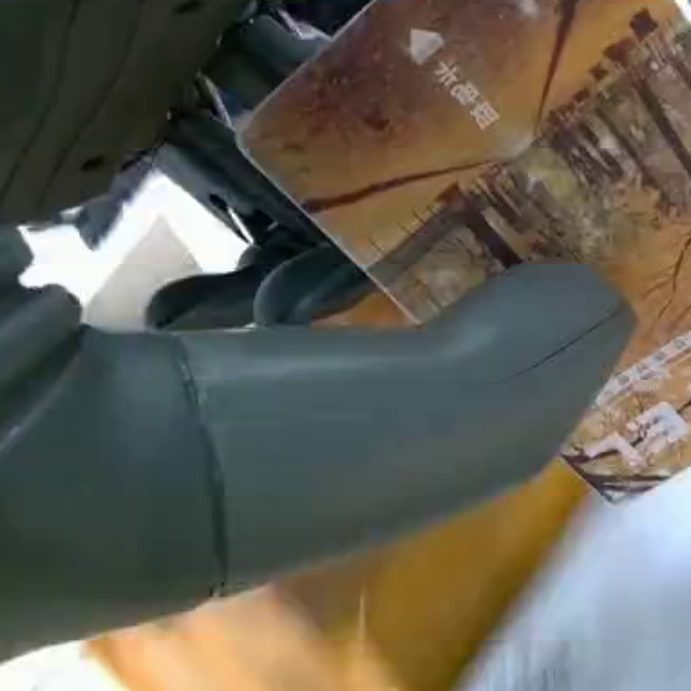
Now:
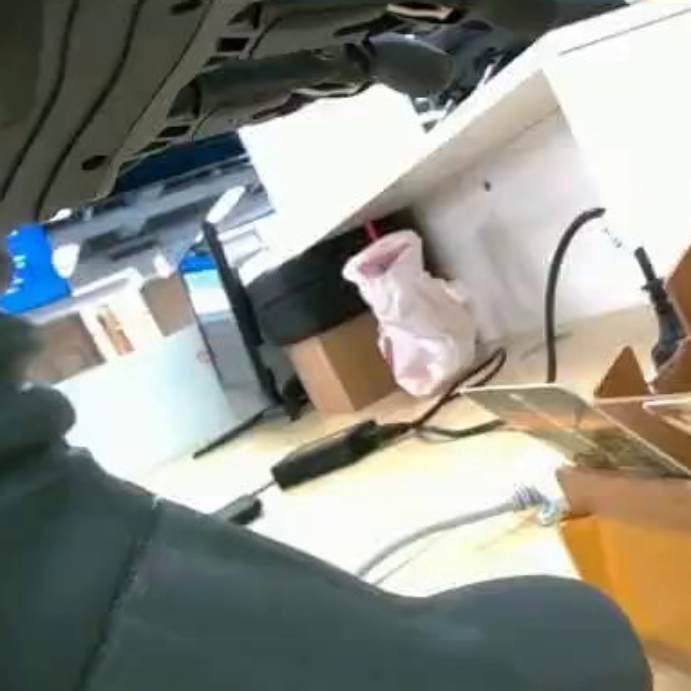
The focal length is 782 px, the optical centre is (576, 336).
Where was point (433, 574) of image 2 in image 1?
out of view
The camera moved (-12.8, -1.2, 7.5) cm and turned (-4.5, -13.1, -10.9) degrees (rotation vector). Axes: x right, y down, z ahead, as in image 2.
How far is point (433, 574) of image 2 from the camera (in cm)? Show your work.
Match in image 1: out of view, so can't triangulate
Estimated depth ≈ 39.9 cm
